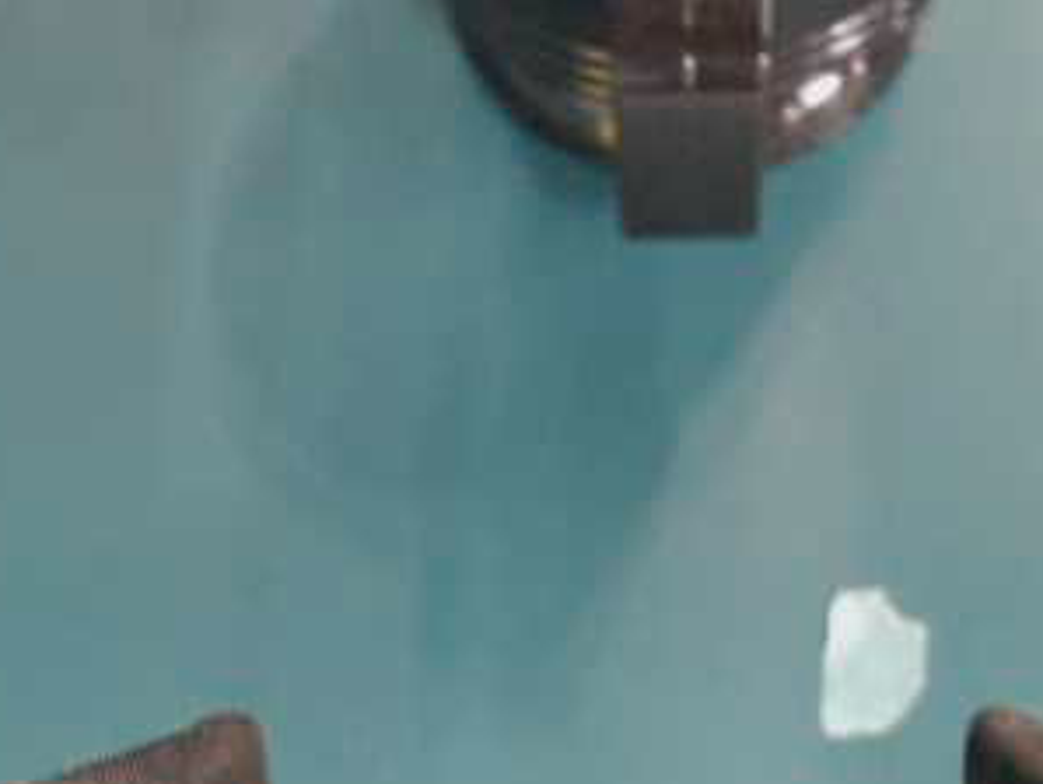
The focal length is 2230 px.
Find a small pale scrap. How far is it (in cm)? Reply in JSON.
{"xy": [876, 649], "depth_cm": 26.9}
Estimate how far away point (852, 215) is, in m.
0.286
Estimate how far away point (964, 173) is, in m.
0.288
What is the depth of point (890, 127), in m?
0.290
